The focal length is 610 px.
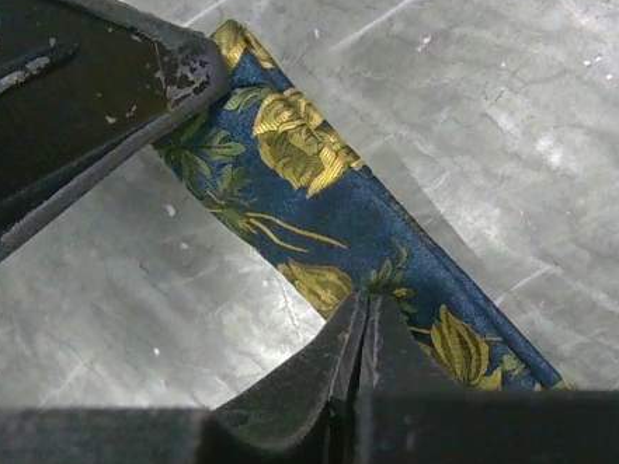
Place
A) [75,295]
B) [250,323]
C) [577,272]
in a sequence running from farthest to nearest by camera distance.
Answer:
[75,295], [250,323], [577,272]

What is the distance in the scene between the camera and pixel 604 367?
0.13m

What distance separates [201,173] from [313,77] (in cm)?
3.8

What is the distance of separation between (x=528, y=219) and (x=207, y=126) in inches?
3.20

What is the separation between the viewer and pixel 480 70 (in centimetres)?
13.8

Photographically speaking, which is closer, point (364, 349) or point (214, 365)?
point (364, 349)

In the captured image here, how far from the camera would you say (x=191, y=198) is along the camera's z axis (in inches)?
7.20

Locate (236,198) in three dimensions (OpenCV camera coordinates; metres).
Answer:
(-0.018, -0.009, 0.159)

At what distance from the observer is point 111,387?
0.21m

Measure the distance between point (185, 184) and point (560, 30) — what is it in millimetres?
101

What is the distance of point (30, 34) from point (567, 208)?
0.12m

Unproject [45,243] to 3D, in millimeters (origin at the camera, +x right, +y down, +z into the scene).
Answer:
(-86, 4, 215)

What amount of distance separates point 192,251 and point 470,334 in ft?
0.28

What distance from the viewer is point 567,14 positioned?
0.13m

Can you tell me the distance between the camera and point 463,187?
0.469ft

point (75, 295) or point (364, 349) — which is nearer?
point (364, 349)

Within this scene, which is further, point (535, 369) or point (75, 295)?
point (75, 295)

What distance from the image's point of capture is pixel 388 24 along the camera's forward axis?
148 mm

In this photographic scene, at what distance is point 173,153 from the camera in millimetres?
161

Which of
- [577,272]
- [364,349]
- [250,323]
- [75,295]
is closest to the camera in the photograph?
[364,349]

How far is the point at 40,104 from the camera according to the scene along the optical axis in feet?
0.41

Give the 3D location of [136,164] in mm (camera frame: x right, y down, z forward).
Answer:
(-51, -20, 192)

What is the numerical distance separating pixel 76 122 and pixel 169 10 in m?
0.07
